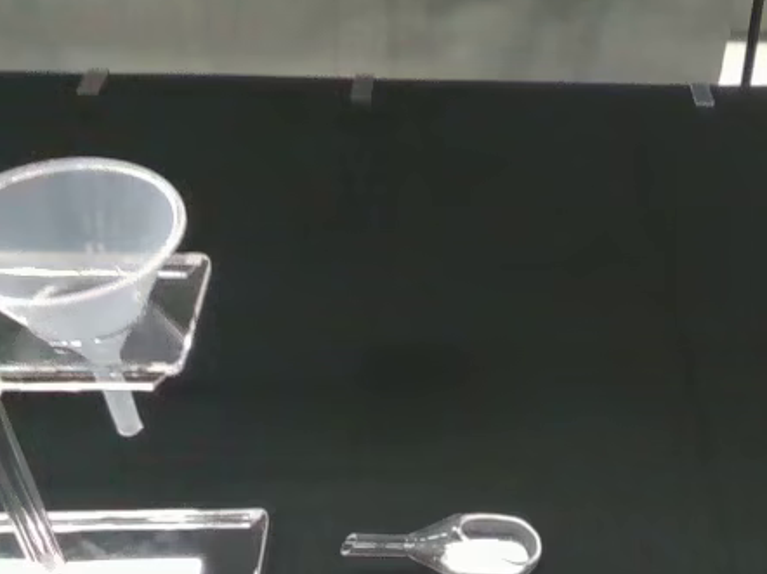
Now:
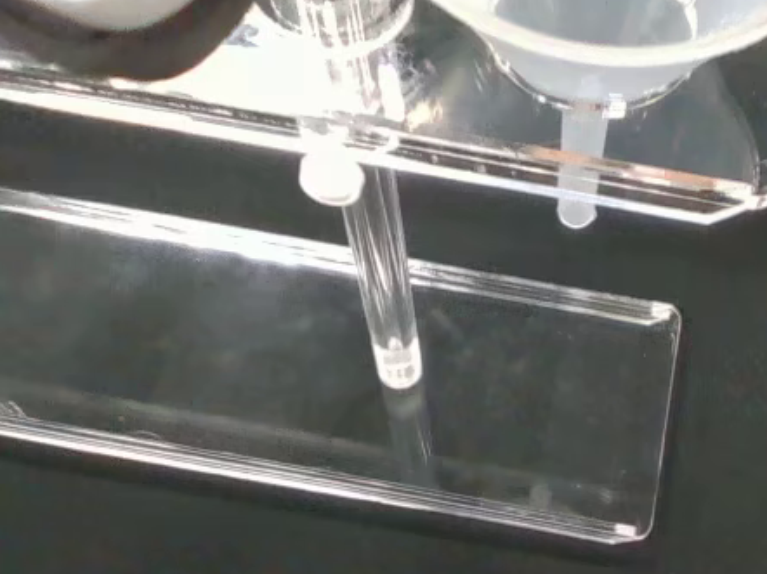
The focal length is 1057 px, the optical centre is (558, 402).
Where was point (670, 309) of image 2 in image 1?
[261, 512]
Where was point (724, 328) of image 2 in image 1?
[302, 518]
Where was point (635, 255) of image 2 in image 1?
[237, 485]
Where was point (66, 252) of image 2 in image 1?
out of view
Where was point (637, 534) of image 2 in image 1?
out of view
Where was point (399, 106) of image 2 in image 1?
out of view
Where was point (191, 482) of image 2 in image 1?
out of view
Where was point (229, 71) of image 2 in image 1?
out of view
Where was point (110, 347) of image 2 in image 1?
out of view
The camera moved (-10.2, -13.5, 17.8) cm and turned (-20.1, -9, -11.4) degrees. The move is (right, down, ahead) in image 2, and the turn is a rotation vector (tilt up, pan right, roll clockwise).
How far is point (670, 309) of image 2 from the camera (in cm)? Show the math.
Same point in image 1: (261, 512)
Lens distortion: small
With the camera's turn undone = (261, 512) rotated by (20.1, 9, 11.4) degrees = (449, 94)
Shift in x = 449 − 670 = -221 px
Pixels from centre = 449 − 558 = -109 px
Depth = (focal length × move right − pixels from centre × move ahead) / shift = (1057 × (-10.2) − (-109) × 17.8) / (-221) = (-10781.4 − (-1940.2)) / (-221) = -8841.2 / (-221) = 40.0 cm
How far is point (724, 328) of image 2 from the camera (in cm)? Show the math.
Same point in image 1: (302, 518)
Lens distortion: small
With the camera's turn undone = (302, 518) rotated by (20.1, 9, 11.4) degrees = (488, 108)
Shift in x = 488 − 724 = -236 px
Pixels from centre = 488 − 558 = -70 px
Depth = (focal length × move right − pixels from centre × move ahead) / shift = (1057 × (-10.2) − (-70) × 17.8) / (-236) = (-10781.4 − (-1246)) / (-236) = -9535.4 / (-236) = 40.4 cm
